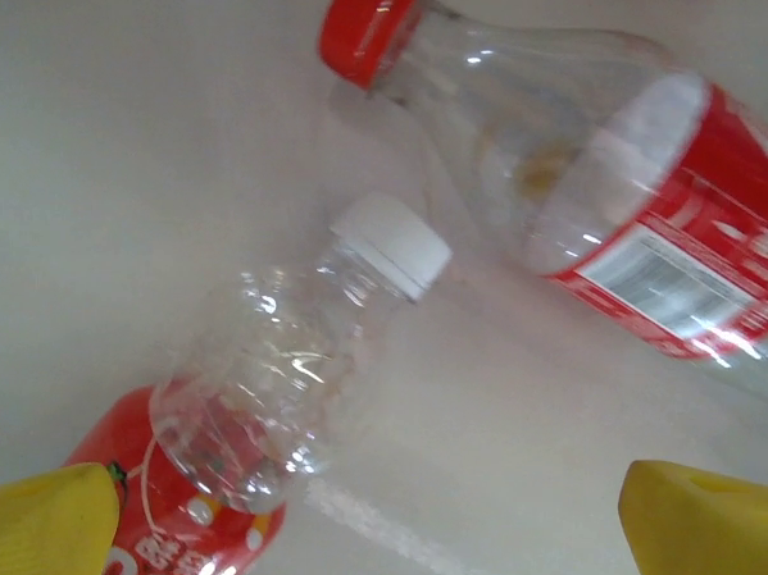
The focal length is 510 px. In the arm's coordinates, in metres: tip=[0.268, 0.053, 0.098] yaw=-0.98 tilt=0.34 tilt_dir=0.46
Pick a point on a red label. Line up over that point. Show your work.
Red label: pixel (681, 258)
Going straight down, the gripper lands at: (355, 374)
Error right in the picture ≈ 0.072 m
Error up in the picture ≈ 0.041 m
Picture right, in the arm's axes = (cos(yaw), sin(yaw)) = (cos(-0.98), sin(-0.98)) = (0.557, -0.830)
Picture up, in the arm's axes = (-sin(yaw), cos(yaw)) = (0.830, 0.557)
Move = error right · picture right + error up · picture up = 0.072 · (0.557, -0.830) + 0.041 · (0.830, 0.557) = (0.074, -0.037) m
Target = tip + move = (0.268, 0.053) + (0.074, -0.037) = (0.342, 0.016) m
Distance to move = √(0.074² + (-0.037)²) = 0.083 m
Lined up to begin with (within 0.02 m)? 0.083 ≥ 0.02, so no
